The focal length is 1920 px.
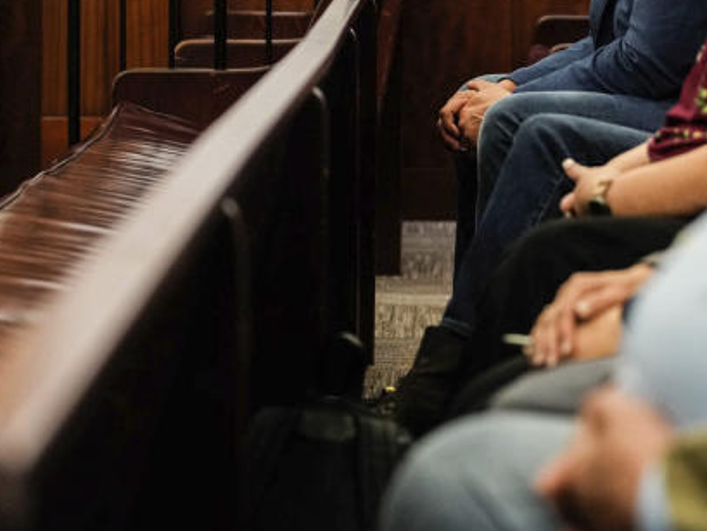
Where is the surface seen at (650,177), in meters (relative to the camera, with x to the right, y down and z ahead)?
(0.40, -0.12, 2.59)

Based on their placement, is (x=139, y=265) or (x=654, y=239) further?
(x=654, y=239)

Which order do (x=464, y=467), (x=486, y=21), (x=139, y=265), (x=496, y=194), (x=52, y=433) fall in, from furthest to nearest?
(x=486, y=21) → (x=496, y=194) → (x=464, y=467) → (x=139, y=265) → (x=52, y=433)

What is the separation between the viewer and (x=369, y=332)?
140 inches

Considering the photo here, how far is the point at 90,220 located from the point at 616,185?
0.79m

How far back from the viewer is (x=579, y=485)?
4.01 feet

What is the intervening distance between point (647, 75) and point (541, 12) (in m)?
2.53

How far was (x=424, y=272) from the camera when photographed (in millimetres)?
5278

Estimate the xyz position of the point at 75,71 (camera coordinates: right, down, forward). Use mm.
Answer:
(-682, -477, 4803)

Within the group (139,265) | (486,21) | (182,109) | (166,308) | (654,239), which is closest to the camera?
(139,265)

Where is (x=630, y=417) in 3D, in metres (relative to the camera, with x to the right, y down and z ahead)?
(0.18, 0.10, 1.23)

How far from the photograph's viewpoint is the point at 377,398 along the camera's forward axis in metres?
3.16

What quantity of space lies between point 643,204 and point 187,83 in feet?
5.73

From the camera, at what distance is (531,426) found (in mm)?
1446

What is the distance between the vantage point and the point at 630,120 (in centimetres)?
340

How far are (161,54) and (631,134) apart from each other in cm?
286

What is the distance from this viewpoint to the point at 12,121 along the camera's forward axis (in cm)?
618

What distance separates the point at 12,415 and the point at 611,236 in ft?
5.27

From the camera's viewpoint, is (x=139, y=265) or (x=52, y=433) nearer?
(x=52, y=433)

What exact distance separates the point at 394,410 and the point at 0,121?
11.9ft

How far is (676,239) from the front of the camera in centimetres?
237

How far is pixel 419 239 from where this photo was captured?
19.2ft

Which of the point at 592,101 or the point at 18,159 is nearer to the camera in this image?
the point at 592,101
